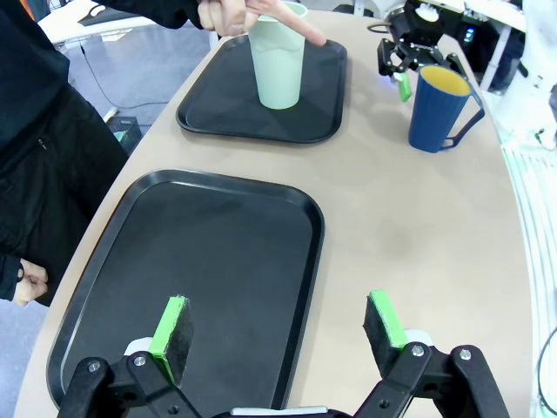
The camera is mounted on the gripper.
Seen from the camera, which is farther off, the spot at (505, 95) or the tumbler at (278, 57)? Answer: spot at (505, 95)
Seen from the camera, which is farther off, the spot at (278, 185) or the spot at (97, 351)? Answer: spot at (278, 185)
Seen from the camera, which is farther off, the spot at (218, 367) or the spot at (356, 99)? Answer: spot at (356, 99)
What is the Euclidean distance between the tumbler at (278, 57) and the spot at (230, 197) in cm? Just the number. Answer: 21.0
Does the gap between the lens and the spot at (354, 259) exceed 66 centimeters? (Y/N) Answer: N
